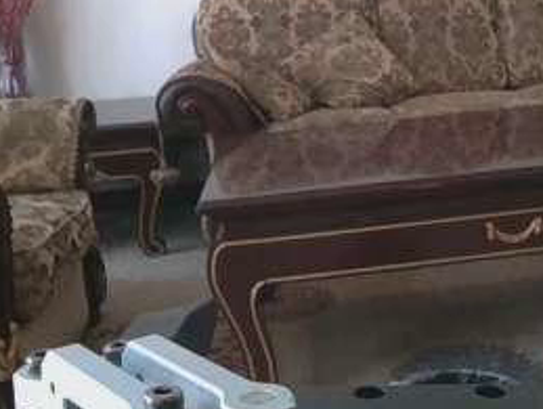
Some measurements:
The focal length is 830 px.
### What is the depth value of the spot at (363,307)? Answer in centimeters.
245.9cm

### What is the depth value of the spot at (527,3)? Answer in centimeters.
340.5cm

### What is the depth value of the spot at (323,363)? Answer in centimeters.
212.1cm

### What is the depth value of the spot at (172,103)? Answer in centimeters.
285.5cm

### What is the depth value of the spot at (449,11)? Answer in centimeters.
342.4cm

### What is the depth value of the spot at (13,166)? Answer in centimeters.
231.6cm

